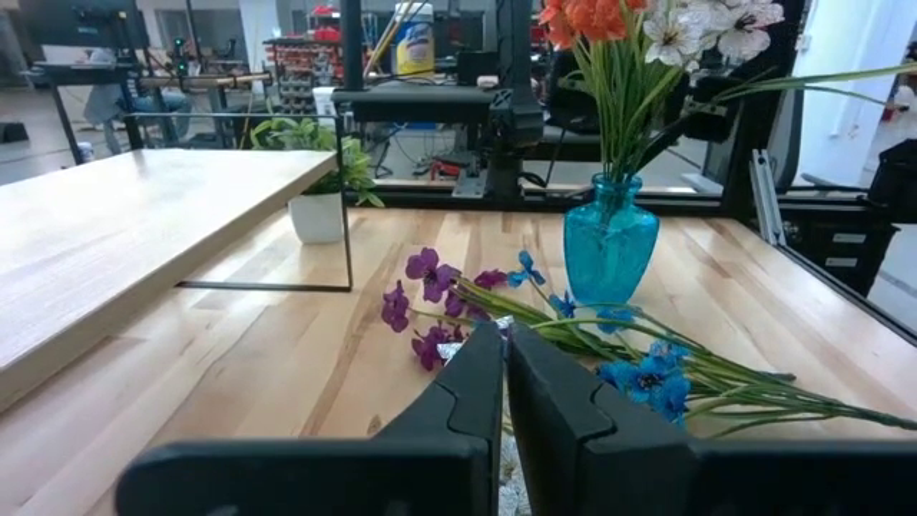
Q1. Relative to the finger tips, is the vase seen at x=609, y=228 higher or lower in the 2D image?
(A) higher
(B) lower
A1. (A) higher

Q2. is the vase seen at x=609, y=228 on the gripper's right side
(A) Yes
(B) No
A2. (A) Yes

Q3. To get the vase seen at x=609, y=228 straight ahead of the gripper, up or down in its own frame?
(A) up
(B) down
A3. (B) down

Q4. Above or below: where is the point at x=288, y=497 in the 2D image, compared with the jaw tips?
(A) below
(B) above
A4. (A) below

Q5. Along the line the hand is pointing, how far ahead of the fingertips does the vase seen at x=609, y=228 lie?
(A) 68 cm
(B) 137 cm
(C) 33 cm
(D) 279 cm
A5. (C) 33 cm

